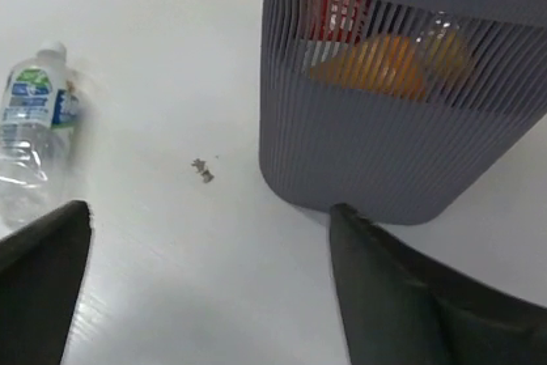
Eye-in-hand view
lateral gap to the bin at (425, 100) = 0.127 metres to the right
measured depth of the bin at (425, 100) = 0.314 metres
